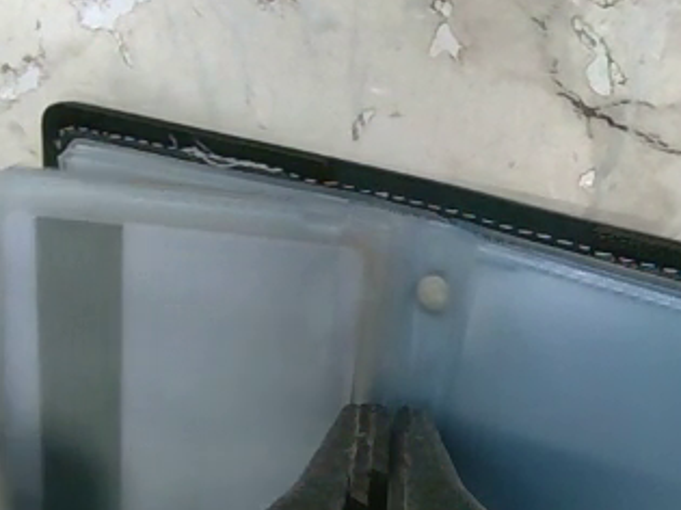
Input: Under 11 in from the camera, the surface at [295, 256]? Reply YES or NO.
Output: YES
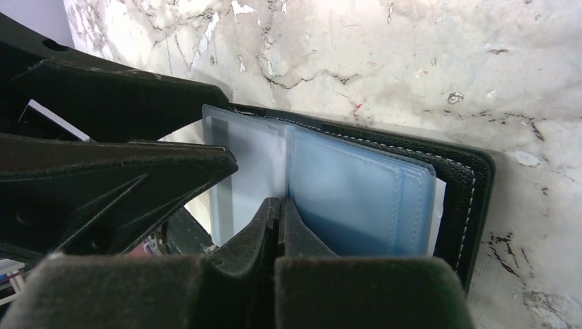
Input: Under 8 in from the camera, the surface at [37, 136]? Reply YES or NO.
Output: YES
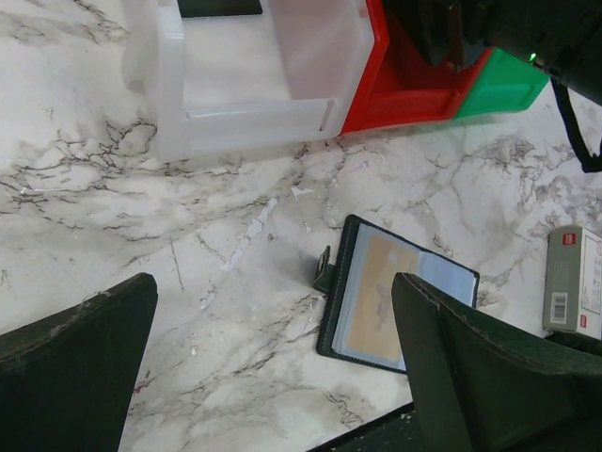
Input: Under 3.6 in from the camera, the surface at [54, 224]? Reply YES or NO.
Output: NO
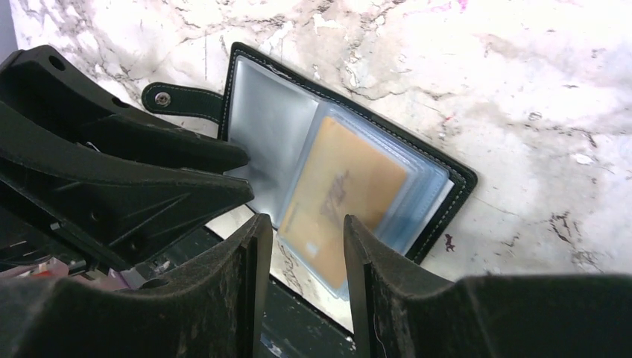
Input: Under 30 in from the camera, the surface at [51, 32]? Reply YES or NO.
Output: YES
